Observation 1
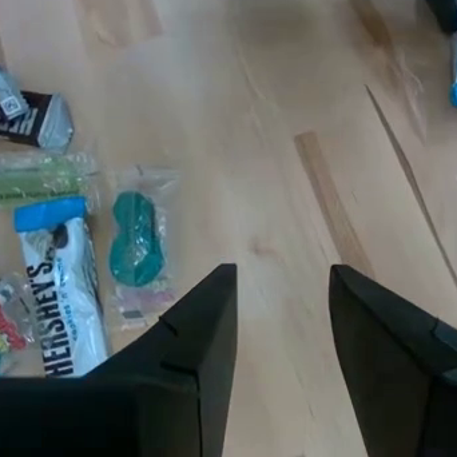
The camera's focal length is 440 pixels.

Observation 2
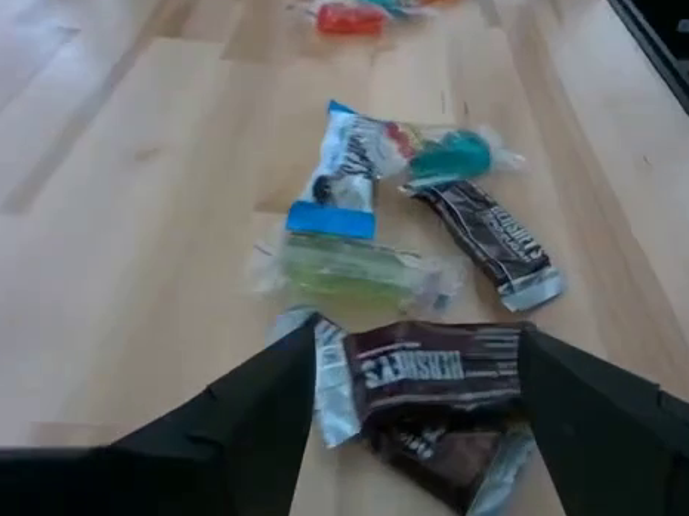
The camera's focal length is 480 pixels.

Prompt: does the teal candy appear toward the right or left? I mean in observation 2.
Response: right

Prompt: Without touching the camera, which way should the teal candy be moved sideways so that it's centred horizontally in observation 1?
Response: right

